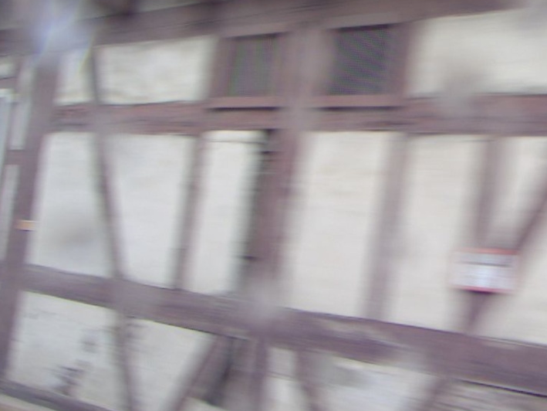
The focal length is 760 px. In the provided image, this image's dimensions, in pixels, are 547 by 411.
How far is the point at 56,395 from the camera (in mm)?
5571

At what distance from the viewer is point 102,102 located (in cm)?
583

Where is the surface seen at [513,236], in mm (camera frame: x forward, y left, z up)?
(3447, -1113, -124)

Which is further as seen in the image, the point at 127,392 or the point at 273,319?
the point at 127,392

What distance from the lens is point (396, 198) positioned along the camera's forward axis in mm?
3965

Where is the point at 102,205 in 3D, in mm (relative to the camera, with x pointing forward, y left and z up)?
(5612, 1124, -27)

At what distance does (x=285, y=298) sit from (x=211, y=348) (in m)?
0.61

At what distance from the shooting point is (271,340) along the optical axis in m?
4.38

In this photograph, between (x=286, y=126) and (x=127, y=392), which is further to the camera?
(x=127, y=392)

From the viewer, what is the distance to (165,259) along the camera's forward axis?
5.09 metres

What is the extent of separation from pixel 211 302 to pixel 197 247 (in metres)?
0.37

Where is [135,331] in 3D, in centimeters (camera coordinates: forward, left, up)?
(515, 87, -79)

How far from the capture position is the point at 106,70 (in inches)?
231

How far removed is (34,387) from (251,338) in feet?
6.76

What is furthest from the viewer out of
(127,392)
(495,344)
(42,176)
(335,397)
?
(42,176)

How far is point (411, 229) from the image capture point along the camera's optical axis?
387cm

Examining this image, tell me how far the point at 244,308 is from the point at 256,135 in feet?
3.26

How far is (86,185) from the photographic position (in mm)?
5740

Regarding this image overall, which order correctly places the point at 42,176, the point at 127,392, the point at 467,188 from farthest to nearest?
the point at 42,176, the point at 127,392, the point at 467,188

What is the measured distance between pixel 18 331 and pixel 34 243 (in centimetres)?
63

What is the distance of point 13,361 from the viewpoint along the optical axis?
19.5ft

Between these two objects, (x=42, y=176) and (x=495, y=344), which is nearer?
(x=495, y=344)

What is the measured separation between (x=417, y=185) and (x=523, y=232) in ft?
2.12
